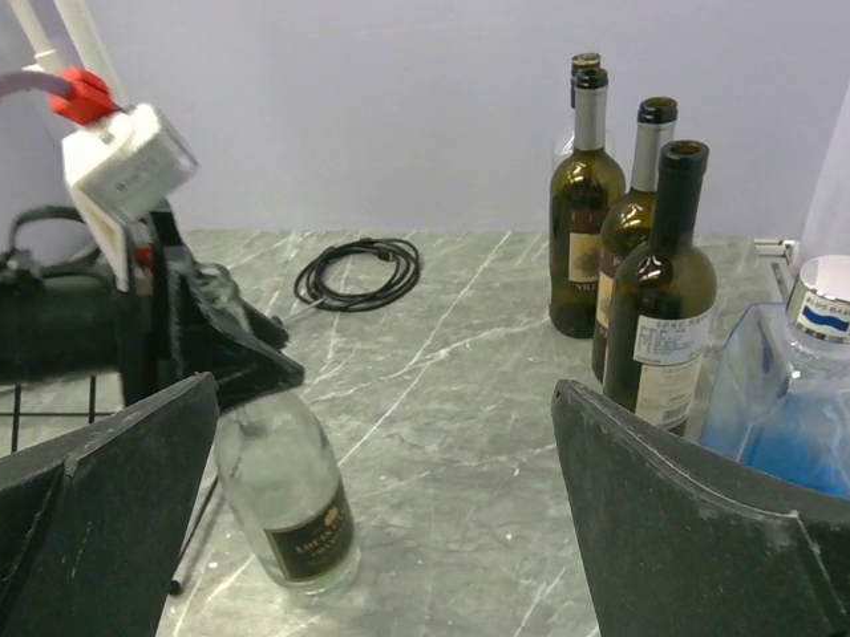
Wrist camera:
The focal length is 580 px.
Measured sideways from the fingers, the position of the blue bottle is 17.5 cm right.
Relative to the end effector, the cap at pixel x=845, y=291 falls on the right.
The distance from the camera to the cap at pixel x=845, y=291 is 22.7 cm.
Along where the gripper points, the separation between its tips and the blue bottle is 4.5 cm.
